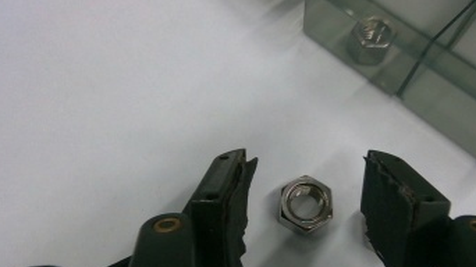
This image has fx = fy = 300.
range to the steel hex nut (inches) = 5.1
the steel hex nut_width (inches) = 0.8
